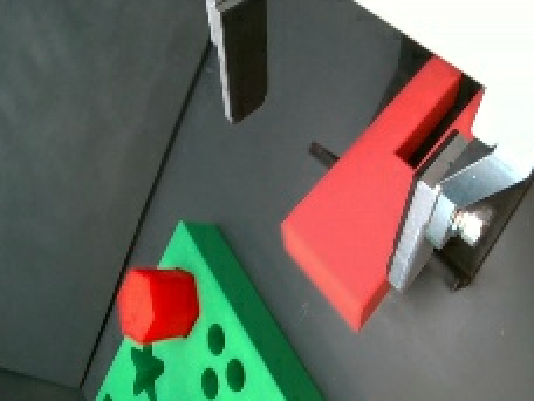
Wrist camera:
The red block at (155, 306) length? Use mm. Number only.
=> 69
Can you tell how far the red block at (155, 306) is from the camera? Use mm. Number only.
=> 308
